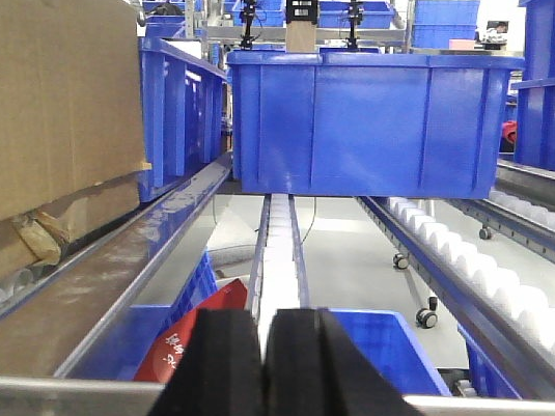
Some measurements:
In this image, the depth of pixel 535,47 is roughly 35.9 in.
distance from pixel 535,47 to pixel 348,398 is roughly 39.0 in
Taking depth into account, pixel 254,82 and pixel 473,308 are 15.6 in apart.
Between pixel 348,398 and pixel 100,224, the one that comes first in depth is pixel 348,398.
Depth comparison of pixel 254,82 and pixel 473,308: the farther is pixel 254,82.
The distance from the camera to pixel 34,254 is 12.0 in.
